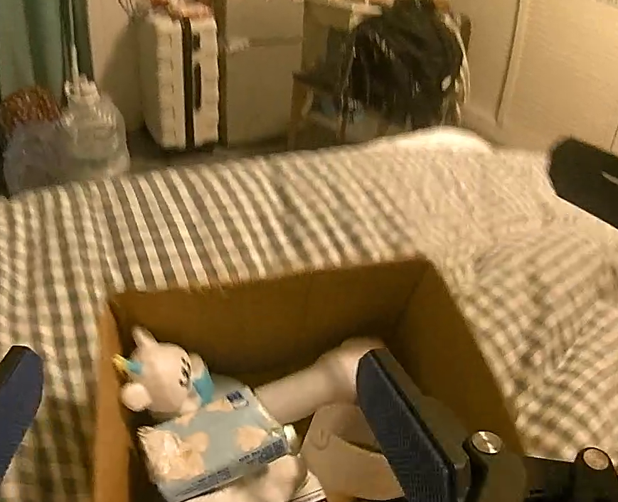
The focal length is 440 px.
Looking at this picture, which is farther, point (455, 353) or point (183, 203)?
point (183, 203)

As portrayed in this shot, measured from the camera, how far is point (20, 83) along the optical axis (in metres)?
1.71

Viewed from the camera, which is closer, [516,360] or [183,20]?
[516,360]

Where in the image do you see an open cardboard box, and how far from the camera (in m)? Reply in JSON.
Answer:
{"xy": [444, 316], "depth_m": 0.260}

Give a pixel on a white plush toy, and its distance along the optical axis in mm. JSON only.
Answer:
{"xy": [163, 373], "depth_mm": 220}

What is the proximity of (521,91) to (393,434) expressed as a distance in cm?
279.9

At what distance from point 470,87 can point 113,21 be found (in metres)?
2.25

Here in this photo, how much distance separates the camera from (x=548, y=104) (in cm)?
220.7

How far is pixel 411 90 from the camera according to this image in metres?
1.33

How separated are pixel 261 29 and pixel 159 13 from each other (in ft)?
1.48

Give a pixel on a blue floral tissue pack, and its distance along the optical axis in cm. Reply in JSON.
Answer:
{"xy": [216, 441], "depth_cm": 20.7}

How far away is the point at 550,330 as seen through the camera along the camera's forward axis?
35.4 centimetres

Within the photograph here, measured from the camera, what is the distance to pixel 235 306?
0.27 metres

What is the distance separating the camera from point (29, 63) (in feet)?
5.55

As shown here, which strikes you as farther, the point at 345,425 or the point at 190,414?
the point at 345,425

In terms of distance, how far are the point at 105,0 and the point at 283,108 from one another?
1009mm

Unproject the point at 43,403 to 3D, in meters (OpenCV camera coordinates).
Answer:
(-0.173, 0.108, 0.244)

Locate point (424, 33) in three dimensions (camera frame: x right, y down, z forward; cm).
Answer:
(41.6, -68.7, 127.6)

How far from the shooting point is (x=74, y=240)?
1.172 ft

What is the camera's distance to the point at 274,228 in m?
0.43

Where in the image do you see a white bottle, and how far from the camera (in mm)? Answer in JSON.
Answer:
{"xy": [319, 384], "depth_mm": 280}
